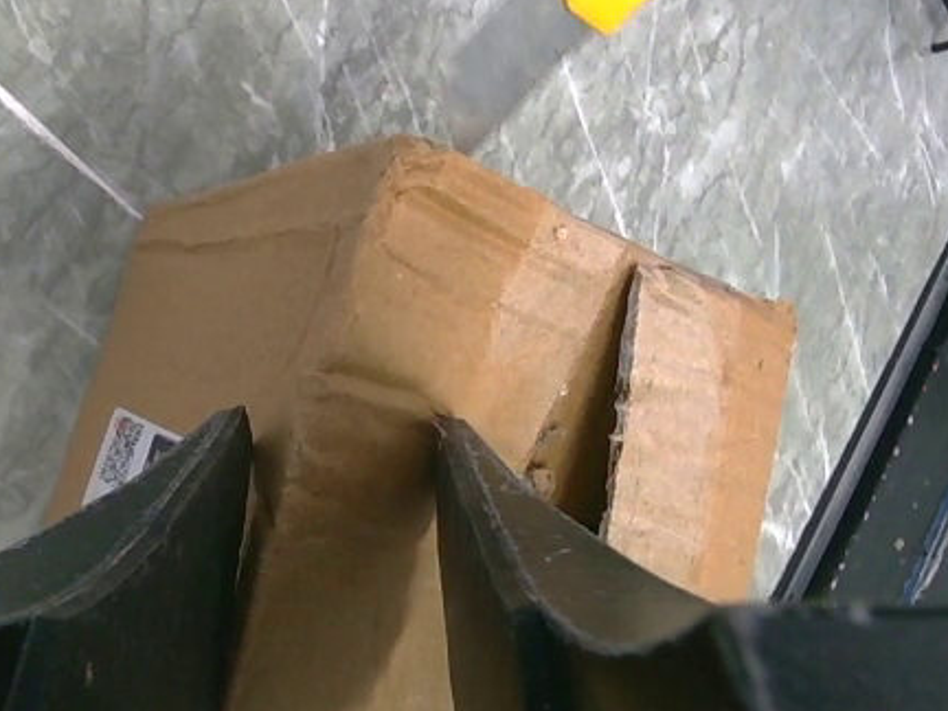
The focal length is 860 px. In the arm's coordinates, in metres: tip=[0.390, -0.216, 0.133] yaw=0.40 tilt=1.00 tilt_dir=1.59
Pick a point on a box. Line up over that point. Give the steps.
Box: at (365, 292)
Going straight down, the gripper lands at: (340, 434)
Error right in the picture ≈ -0.004 m
Error up in the picture ≈ 0.023 m
Picture right, in the arm's axes = (cos(yaw), sin(yaw)) = (cos(0.40), sin(0.40)) = (0.921, 0.389)
Picture up, in the arm's axes = (-sin(yaw), cos(yaw)) = (-0.389, 0.921)
Move = error right × picture right + error up × picture up = -0.004 × (0.921, 0.389) + 0.023 × (-0.389, 0.921) = (-0.013, 0.020) m
Goal = tip + move = (0.390, -0.216) + (-0.013, 0.020) = (0.377, -0.196) m
Length of the move = √((-0.013)² + 0.020²) = 0.024 m
Lined up before the move (within 0.02 m)? 0.024 ≥ 0.02, so no
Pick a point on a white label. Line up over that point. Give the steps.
White label: at (137, 442)
Going straight down, the gripper lands at: (340, 434)
Error right in the picture ≈ -0.019 m
Error up in the picture ≈ -0.007 m
Picture right, in the arm's axes = (cos(yaw), sin(yaw)) = (cos(0.40), sin(0.40)) = (0.921, 0.389)
Picture up, in the arm's axes = (-sin(yaw), cos(yaw)) = (-0.389, 0.921)
Move = error right × picture right + error up × picture up = -0.019 × (0.921, 0.389) + (-0.007) × (-0.389, 0.921) = (-0.015, -0.014) m
Goal = tip + move = (0.390, -0.216) + (-0.015, -0.014) = (0.375, -0.230) m
Length of the move = √((-0.015)² + (-0.014)²) = 0.021 m
Lined up before the move (within 0.02 m)? 0.021 ≥ 0.02, so no
